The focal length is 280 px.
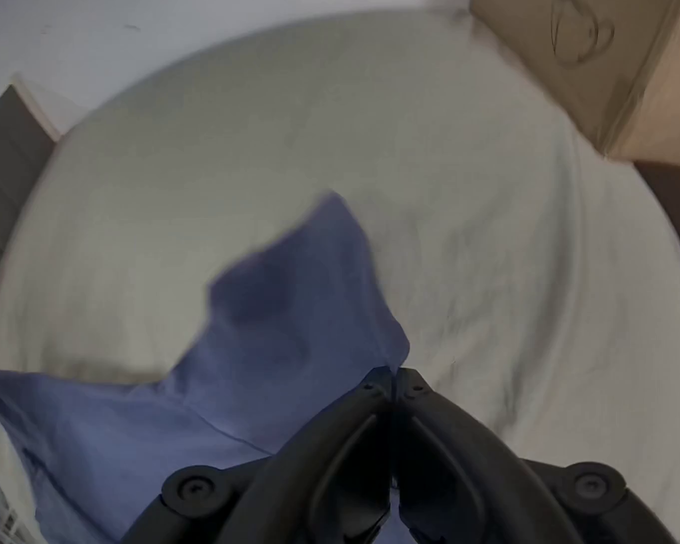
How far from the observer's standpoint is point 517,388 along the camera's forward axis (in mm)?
159

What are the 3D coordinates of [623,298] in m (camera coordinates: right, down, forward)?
(0.240, 0.029, 0.159)

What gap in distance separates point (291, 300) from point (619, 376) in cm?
26.8

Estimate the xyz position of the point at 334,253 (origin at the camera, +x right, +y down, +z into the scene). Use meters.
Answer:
(-0.004, -0.014, 0.219)

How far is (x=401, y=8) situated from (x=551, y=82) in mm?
457

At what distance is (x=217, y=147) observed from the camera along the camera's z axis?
0.314 meters

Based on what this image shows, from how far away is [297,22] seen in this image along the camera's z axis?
516mm

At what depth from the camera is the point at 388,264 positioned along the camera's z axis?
0.214 m

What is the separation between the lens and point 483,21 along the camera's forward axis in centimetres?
42.0

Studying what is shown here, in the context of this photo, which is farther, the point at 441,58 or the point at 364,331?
the point at 441,58

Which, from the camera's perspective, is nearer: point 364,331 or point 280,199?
point 364,331

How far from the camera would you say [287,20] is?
530 mm

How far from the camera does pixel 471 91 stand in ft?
0.957

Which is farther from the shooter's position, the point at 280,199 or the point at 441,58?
the point at 441,58

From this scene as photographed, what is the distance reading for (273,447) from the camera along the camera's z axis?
0.172 m

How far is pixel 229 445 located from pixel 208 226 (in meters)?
0.193

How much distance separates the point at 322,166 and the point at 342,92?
14.1 centimetres

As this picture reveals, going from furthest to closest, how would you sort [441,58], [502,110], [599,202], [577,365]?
[441,58] > [502,110] > [599,202] > [577,365]

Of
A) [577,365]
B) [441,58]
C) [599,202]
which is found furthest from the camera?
[441,58]

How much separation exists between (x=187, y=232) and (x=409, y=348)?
0.769ft

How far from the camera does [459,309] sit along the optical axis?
19.0cm

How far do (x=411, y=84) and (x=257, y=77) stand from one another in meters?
0.254

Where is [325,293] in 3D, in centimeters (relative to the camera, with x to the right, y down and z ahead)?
(-1.1, 1.5, 20.8)
